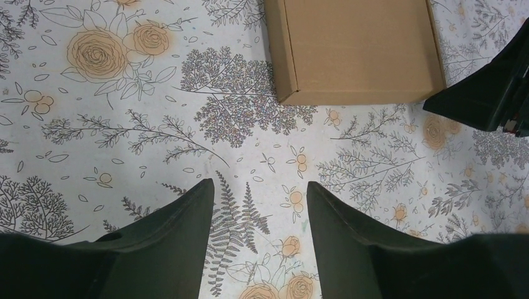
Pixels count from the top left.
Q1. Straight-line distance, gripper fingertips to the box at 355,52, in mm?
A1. Around 178 mm

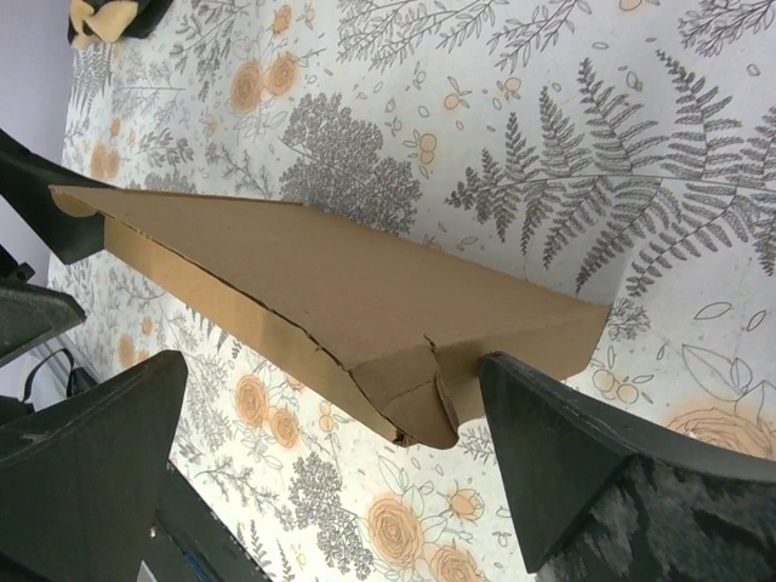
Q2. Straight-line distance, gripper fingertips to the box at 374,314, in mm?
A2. Around 22 mm

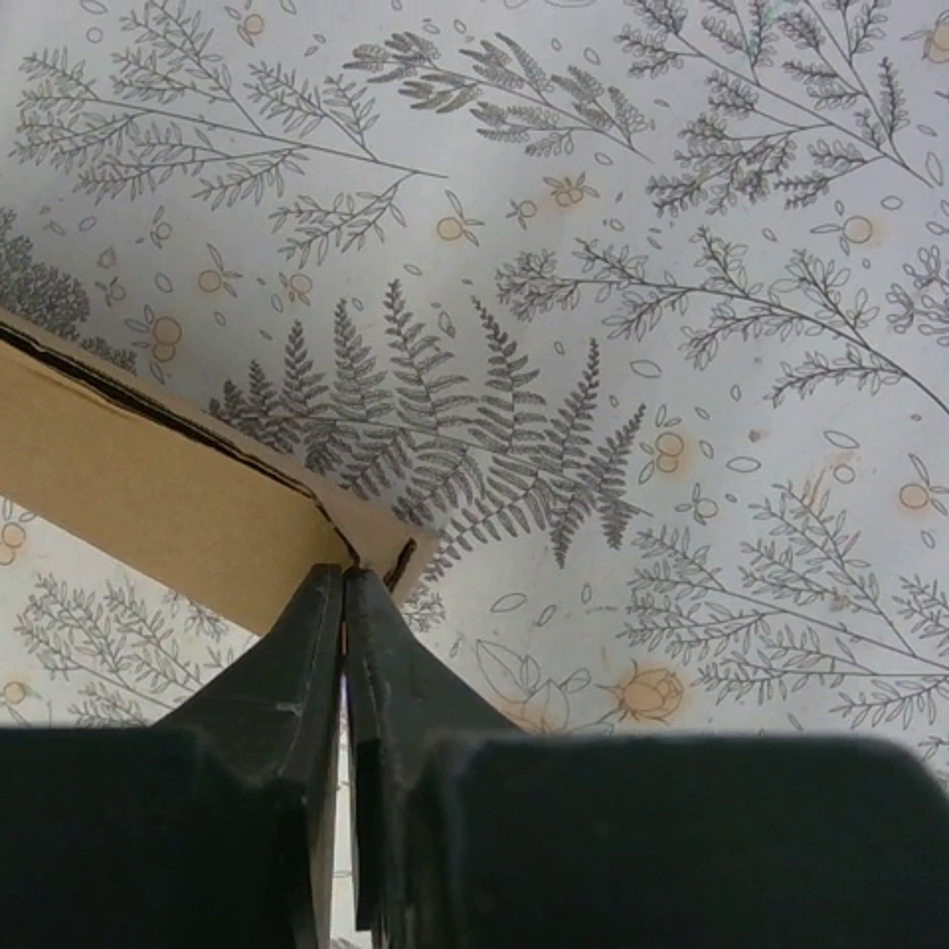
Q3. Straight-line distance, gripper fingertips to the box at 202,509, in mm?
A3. Around 36 mm

